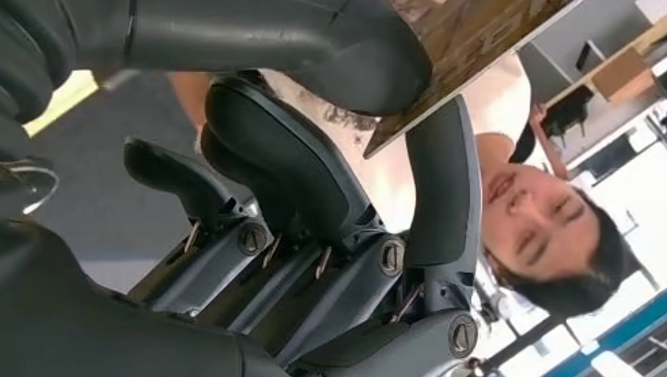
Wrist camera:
Query: Estimate the camera's range to the spot at (578, 120). Write numbers in words.
Result: Two hundred fifty-four centimetres
Query: How far is the spot at (611, 115) from where the picture was taken? Write numbers in words.
Result: Two hundred fifty-five centimetres
Query: Give me the depth of the spot at (631, 76). Write numbers in words.
Result: Two hundred thirty-six centimetres
Query: Estimate the distance that separates the spot at (621, 77) and the spot at (631, 76). Write numbers in words.
Result: Four centimetres
Query: Give me the depth of the spot at (621, 77). Write numbers in words.
Result: Two hundred thirty-seven centimetres
Query: Estimate the distance that separates the spot at (611, 115) and the spot at (578, 120). Write numbers in words.
Result: Eighteen centimetres
